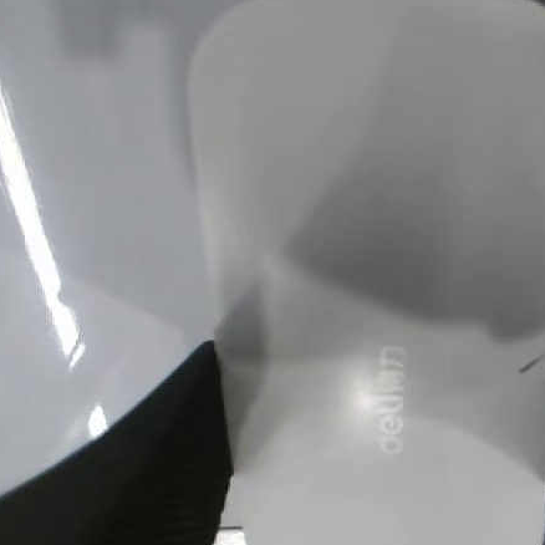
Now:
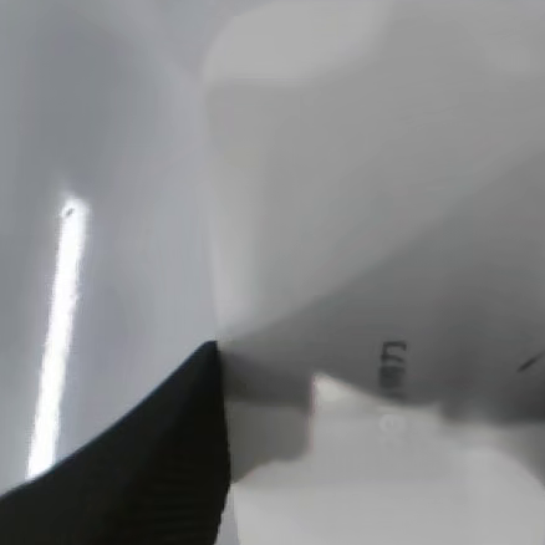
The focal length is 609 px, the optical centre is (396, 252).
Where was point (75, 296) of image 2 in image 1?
out of view
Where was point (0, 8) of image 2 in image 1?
out of view
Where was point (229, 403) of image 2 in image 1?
moved
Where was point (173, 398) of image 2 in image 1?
on the gripper
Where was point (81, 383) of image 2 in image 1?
out of view
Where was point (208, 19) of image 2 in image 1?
out of view
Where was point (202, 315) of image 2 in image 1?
out of view
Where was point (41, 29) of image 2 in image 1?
out of view
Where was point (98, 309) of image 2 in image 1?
out of view
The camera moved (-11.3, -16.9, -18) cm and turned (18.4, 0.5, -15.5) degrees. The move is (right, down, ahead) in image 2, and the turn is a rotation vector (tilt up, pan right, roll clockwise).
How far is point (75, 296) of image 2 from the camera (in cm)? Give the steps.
Same point in image 1: out of view, so can't triangulate
Estimated depth ≈ 30.6 cm
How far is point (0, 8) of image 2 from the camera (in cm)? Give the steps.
Same point in image 1: out of view, so can't triangulate
Estimated depth ≈ 29.6 cm
